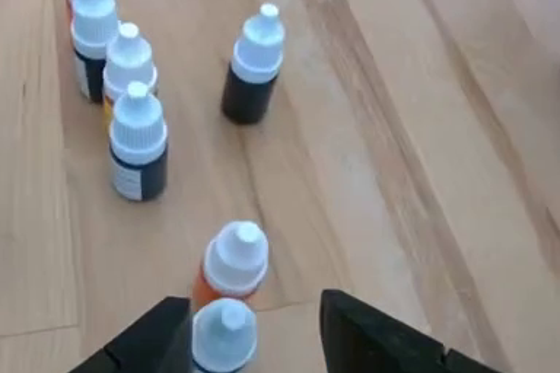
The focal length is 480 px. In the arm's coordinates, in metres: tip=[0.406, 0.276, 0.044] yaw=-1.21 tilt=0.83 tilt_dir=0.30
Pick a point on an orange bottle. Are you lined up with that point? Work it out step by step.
Orange bottle: at (234, 260)
Spot straight below the gripper: (253, 318)
Gap right in the picture: about -0.005 m
Gap up in the picture: about 0.015 m
Picture right, in the arm's axes = (cos(yaw), sin(yaw)) = (cos(-1.21), sin(-1.21)) = (0.353, -0.936)
Picture up, in the arm's axes = (-sin(yaw), cos(yaw)) = (0.936, 0.353)
Move = gap right * picture right + gap up * picture up = -0.005 * (0.353, -0.936) + 0.015 * (0.936, 0.353) = (0.012, 0.010) m
Goal = tip + move = (0.406, 0.276) + (0.012, 0.010) = (0.418, 0.286) m
Distance to move = sqrt(0.012^2 + 0.010^2) = 0.016 m
Lined up (within 0.02 m)? 0.016 < 0.02, so yes
